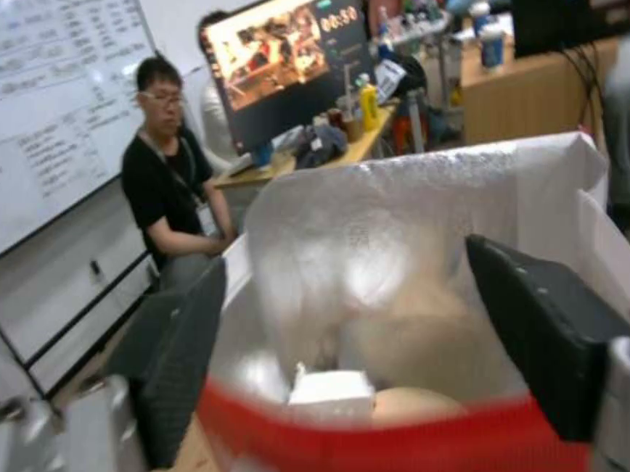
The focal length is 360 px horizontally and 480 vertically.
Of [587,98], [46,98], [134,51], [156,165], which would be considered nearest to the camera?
[587,98]

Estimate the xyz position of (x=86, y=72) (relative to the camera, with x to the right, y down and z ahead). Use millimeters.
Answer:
(-1447, -777, 2211)

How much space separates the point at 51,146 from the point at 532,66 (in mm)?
2446

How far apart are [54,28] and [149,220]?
1.287 m

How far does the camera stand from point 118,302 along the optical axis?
257.7 centimetres

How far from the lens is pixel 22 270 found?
6.784 feet

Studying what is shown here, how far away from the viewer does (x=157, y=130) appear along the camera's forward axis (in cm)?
158.7

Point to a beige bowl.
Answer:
[414,406]

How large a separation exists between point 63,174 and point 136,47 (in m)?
0.863

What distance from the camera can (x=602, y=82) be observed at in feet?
3.968

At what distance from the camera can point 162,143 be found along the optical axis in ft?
5.420

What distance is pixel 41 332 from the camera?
7.117ft

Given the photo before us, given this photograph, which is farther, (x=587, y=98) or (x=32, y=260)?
(x=32, y=260)

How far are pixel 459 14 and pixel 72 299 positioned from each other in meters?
2.921

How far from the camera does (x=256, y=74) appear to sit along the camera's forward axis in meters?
1.306

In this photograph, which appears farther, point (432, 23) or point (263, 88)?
point (432, 23)

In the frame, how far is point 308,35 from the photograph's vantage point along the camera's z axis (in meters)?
1.330

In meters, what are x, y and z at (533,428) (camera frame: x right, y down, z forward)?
(0.113, 0.075, 0.180)

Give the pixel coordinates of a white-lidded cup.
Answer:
(330, 395)
